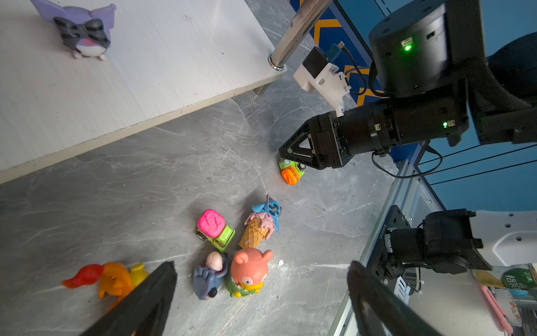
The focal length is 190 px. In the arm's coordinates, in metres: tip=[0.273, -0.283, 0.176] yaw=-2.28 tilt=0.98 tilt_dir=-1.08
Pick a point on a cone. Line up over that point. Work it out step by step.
Cone: pixel (261, 224)
Where the gripper would land: (194, 263)
Error right in the image ≈ 0.073 m
Error up in the image ≈ 0.041 m
Image right, in the arm's axes = (cos(yaw), sin(yaw)) = (cos(-2.28), sin(-2.28)) = (-0.651, -0.759)
Image up, in the arm's axes = (-sin(yaw), cos(yaw)) = (0.759, -0.651)
Move = error right × image right + error up × image up = 0.073 × (-0.651, -0.759) + 0.041 × (0.759, -0.651) = (-0.016, -0.082) m
Goal = tip + move = (0.273, -0.283) + (-0.016, -0.082) = (0.257, -0.365) m
Length of the move = √((-0.016)² + (-0.082)²) = 0.084 m
Lined up to begin with (within 0.02 m)? 0.084 ≥ 0.02, so no
